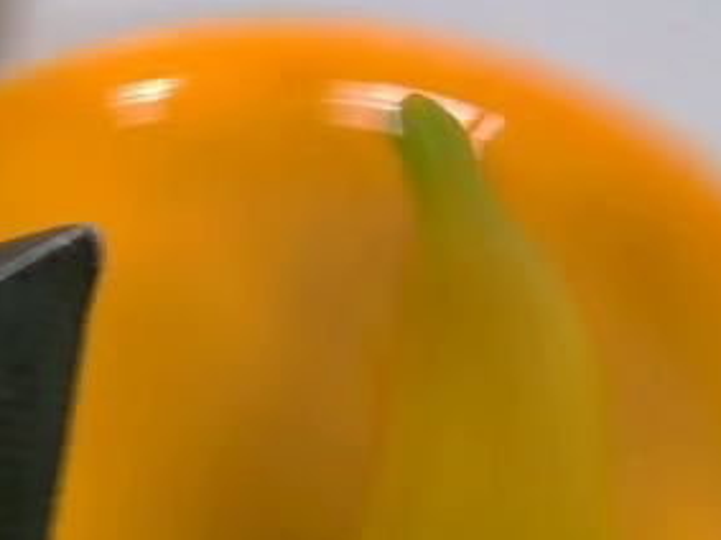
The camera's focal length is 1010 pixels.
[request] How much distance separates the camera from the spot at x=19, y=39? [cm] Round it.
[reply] 22
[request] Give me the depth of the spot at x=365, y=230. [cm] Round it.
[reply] 19
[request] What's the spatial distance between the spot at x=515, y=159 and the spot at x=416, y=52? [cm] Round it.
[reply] 3
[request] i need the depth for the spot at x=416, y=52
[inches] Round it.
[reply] 8
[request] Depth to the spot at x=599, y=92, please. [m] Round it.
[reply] 0.22
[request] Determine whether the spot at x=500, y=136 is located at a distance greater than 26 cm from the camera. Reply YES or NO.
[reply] NO
